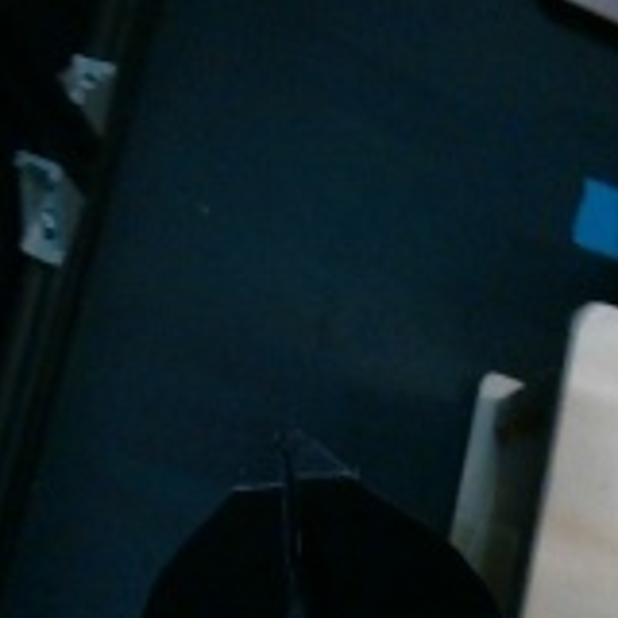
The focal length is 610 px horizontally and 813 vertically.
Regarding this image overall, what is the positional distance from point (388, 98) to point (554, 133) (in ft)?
0.257

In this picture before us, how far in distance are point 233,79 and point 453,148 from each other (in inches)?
4.25

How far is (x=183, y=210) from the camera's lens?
11.30 inches

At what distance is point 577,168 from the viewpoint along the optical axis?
29.1 cm

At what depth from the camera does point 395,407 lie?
27.3 centimetres

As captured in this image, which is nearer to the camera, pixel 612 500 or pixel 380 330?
pixel 612 500

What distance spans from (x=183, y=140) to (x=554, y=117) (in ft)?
0.576

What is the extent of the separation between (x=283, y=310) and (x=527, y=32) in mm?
154

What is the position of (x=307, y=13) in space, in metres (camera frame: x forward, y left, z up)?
(0.303, 0.002, 0.108)

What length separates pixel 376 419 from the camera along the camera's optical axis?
0.272 metres

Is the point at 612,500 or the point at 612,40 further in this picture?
the point at 612,40

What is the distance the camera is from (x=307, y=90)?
0.297m

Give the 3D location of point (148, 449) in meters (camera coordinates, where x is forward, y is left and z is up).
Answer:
(0.269, 0.073, -0.048)

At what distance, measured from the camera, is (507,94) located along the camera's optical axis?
0.973ft

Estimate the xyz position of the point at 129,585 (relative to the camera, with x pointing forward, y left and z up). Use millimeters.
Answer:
(260, 81, -93)

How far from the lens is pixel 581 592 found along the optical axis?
6.26 inches

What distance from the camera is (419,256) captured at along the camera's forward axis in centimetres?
28.4

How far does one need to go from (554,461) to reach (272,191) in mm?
166

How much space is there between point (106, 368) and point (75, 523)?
2.15 inches

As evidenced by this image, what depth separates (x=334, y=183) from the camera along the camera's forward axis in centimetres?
28.9

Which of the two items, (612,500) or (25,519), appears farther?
(25,519)
